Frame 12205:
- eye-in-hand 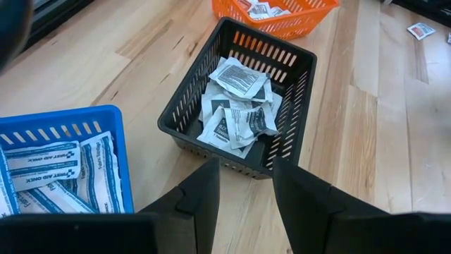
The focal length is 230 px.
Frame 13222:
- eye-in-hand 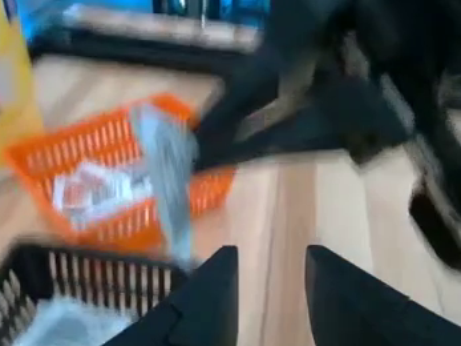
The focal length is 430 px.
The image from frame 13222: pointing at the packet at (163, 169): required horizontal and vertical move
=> 3.6 centimeters left and 0.9 centimeters up to line up with the packet at (163, 169).
